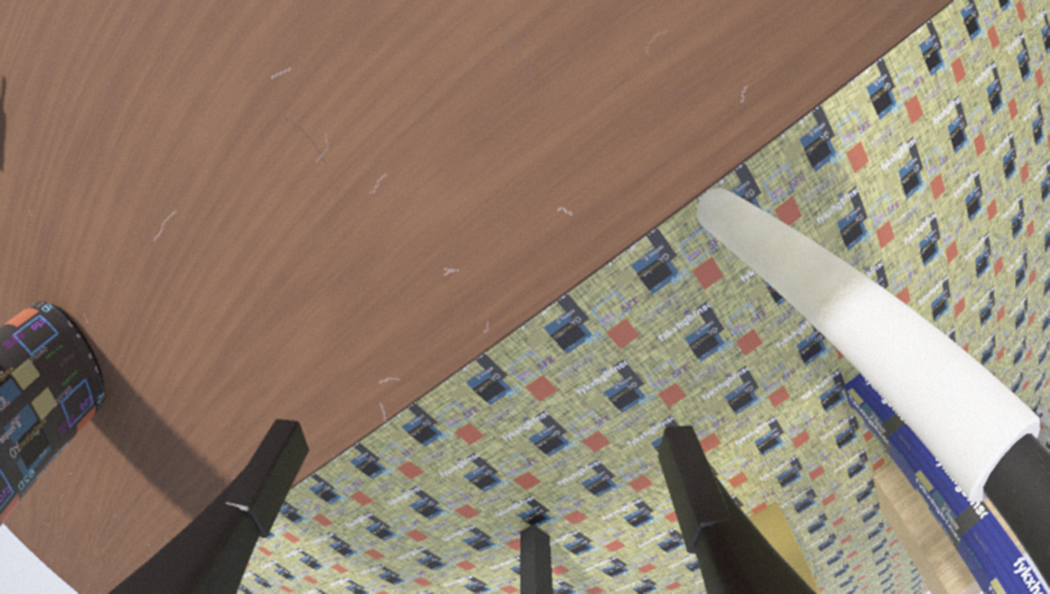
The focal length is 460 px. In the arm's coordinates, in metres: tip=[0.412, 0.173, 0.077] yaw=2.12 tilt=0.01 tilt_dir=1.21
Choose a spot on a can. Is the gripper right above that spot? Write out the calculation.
Can: at (41, 395)
Where the gripper would land: (493, 298)
Error right in the picture ≈ -0.217 m
Error up in the picture ≈ -0.028 m
Picture right, in the arm's axes = (cos(yaw), sin(yaw)) = (cos(2.12), sin(2.12)) = (-0.522, 0.853)
Picture up, in the arm's axes = (-sin(yaw), cos(yaw)) = (-0.853, -0.522)
Move = error right × picture right + error up × picture up = -0.217 × (-0.522, 0.853) + (-0.028) × (-0.853, -0.522) = (0.137, -0.170) m
New position = tip + move = (0.412, 0.173) + (0.137, -0.170) = (0.549, 0.003) m
Length of the move = √(0.137² + (-0.170)²) = 0.218 m
Lined up (within 0.02 m)? 0.218 ≥ 0.02, so no
